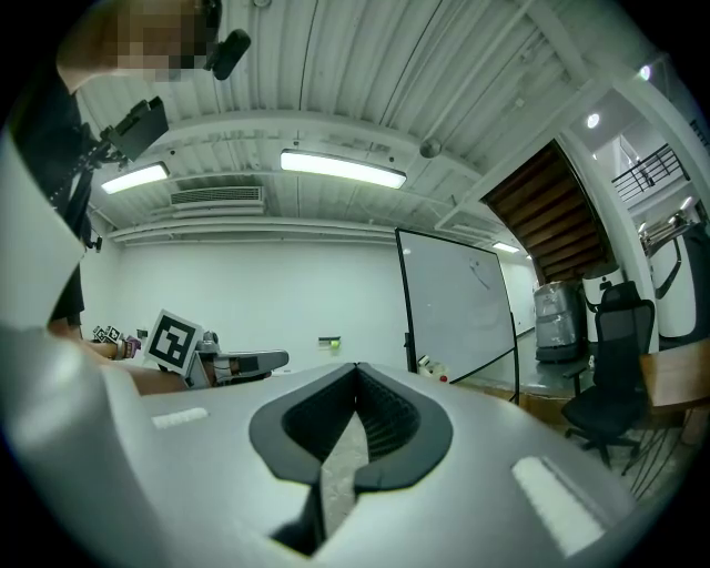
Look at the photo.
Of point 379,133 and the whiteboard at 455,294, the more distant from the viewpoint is point 379,133.
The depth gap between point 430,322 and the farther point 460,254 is 25.0 centimetres.
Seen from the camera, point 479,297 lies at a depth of 102.2 centimetres.
